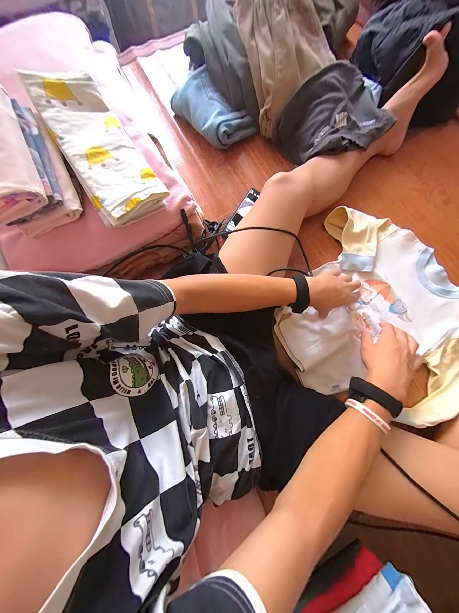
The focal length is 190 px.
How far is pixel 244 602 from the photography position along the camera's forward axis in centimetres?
17.8

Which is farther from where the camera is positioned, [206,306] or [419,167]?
[419,167]

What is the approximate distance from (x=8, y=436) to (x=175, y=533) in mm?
209

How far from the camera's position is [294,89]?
51.6cm

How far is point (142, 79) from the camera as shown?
2.251ft

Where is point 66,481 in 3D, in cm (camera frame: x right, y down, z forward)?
(-12.8, 13.7, 15.3)

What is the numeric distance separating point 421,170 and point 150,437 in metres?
0.95

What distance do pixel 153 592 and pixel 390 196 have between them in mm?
881

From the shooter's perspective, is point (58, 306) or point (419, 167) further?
point (419, 167)

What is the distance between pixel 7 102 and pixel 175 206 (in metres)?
0.31

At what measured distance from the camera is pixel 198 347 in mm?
346

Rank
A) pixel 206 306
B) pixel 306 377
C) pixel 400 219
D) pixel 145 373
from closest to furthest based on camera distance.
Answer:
pixel 145 373
pixel 206 306
pixel 306 377
pixel 400 219

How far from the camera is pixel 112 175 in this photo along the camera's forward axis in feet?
1.26

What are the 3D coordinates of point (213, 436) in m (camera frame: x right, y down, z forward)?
(-0.026, 0.203, 0.304)

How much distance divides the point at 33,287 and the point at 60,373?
0.286ft

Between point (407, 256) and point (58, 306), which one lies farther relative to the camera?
point (407, 256)

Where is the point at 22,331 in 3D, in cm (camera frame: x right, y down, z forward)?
(-17.3, 2.0, 16.2)

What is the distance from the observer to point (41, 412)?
168 mm

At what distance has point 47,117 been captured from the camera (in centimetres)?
37.1

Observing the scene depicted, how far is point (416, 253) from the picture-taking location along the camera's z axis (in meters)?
0.52

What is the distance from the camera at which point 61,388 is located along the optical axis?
192 millimetres

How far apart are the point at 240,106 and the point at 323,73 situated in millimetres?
225

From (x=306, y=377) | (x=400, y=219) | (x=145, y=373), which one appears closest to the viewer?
(x=145, y=373)
